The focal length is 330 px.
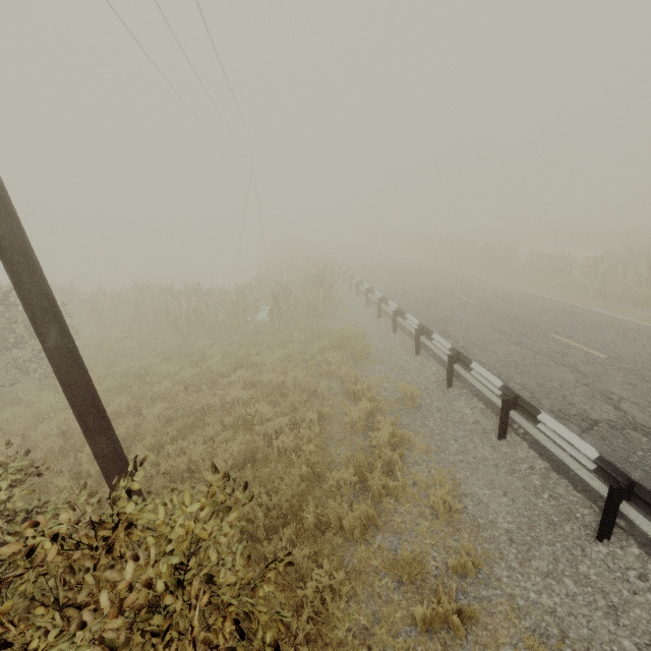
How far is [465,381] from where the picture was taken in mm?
7965

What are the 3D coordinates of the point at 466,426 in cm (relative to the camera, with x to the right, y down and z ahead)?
(281, 202, 650)

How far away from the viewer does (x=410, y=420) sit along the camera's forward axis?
6.82 m

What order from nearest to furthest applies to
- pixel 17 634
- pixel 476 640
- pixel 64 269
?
pixel 17 634, pixel 476 640, pixel 64 269

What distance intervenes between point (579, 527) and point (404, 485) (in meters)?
2.28

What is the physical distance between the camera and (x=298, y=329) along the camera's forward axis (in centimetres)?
1277

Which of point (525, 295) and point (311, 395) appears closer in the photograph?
point (311, 395)

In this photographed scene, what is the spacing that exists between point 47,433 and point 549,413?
412 inches

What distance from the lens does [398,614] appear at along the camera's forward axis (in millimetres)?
3559

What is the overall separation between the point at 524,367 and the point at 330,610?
7.08m

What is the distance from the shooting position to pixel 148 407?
306 inches

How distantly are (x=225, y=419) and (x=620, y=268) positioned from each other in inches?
702

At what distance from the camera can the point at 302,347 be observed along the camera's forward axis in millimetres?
11461

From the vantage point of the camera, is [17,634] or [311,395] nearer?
[17,634]

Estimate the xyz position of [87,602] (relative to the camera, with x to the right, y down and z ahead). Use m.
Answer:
(-1.52, 1.78, 2.09)

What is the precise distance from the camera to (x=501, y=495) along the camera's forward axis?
489 cm

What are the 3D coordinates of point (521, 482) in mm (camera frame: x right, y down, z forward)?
(3069, 2463, 5102)

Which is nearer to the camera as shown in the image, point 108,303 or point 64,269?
point 108,303

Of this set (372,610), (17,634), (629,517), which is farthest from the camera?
(629,517)
